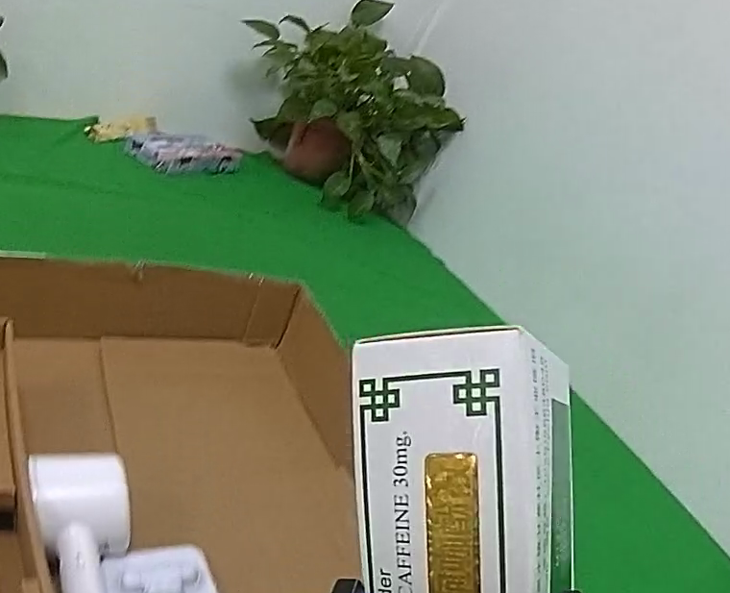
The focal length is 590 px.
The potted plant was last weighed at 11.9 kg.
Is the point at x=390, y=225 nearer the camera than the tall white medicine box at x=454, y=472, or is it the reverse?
The tall white medicine box at x=454, y=472
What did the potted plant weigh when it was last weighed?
The potted plant weighed 11.9 kg.
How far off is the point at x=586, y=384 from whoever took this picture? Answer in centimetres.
Approximately 80.5cm
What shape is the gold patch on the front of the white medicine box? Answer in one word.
Rectangular
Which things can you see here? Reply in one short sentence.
I can see a potted plant, an open cardboard box, a white medicine box, a white plastic object and a couple of small packets on a green cloth.
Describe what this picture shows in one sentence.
A white box with green line patterns stands in front of an open brown cardboard box on a green surface, with a leafy plant by a pale wall behind.
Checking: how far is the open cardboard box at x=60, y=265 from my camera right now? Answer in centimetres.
Approximately 43.4cm
